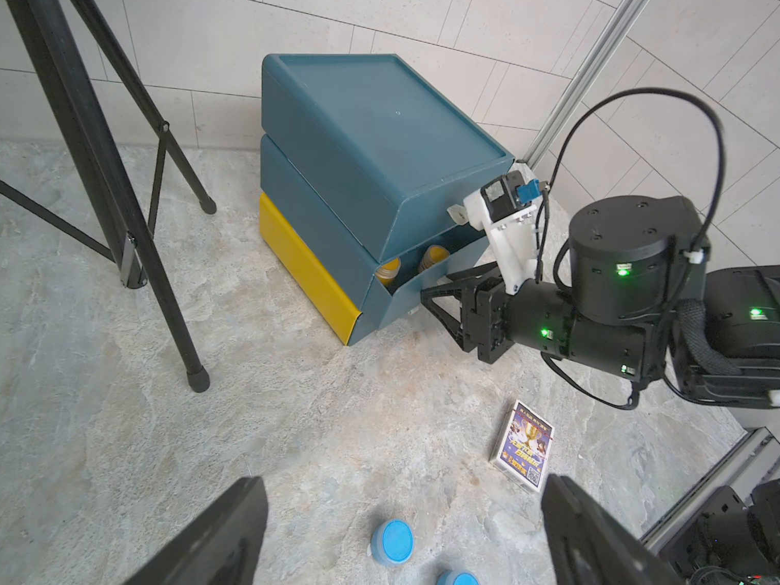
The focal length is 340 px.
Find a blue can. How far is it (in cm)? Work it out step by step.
Position in the image: (391, 537)
Edge pixels: (371, 543), (413, 543)
Apparent span = 413 − 371 = 42 px
Real span ≈ 3.8 cm
Depth = focal length × real span / apparent span = 340 × 3.8 / 42 = 30.8 cm
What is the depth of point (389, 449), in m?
0.38
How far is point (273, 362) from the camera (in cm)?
38.4
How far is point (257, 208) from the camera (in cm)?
49.5
